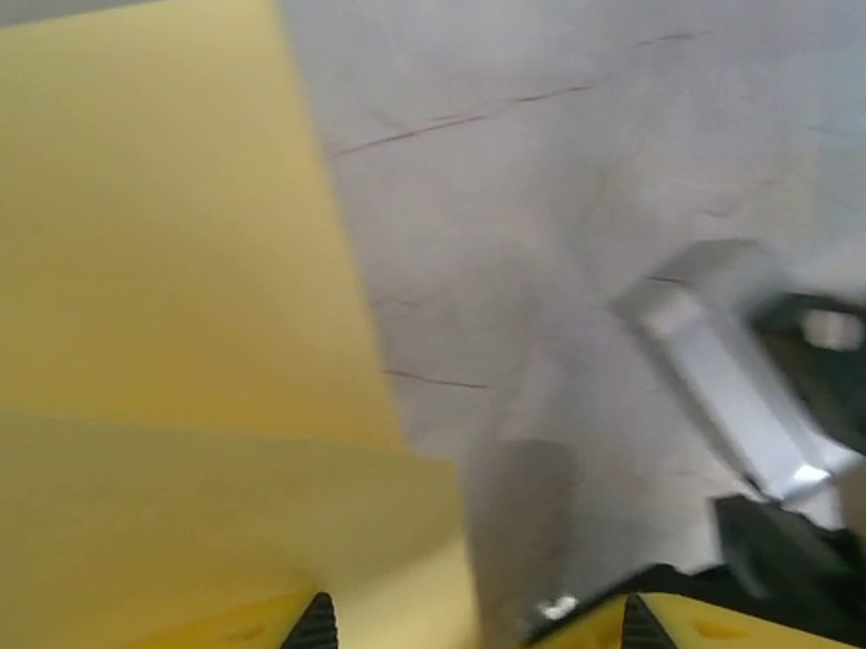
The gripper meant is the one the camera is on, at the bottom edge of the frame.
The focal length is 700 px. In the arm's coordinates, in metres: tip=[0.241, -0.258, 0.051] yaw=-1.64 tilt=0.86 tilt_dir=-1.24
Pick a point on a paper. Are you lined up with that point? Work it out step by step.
Paper: at (132, 256)
Where the gripper would land if lowered straight down: (321, 555)
Offset right in the picture ≈ -0.028 m
Offset up in the picture ≈ 0.050 m
Picture right, in the arm's axes = (cos(yaw), sin(yaw)) = (cos(-1.64), sin(-1.64)) = (-0.069, -0.998)
Picture up, in the arm's axes = (-sin(yaw), cos(yaw)) = (0.998, -0.069)
Move = offset right · picture right + offset up · picture up = -0.028 · (-0.069, -0.998) + 0.050 · (0.998, -0.069) = (0.052, 0.024) m
New position = tip + move = (0.241, -0.258) + (0.052, 0.024) = (0.293, -0.234) m
Distance to move = √(0.052² + 0.024²) = 0.057 m
Lined up (within 0.02 m)? 0.057 ≥ 0.02, so no
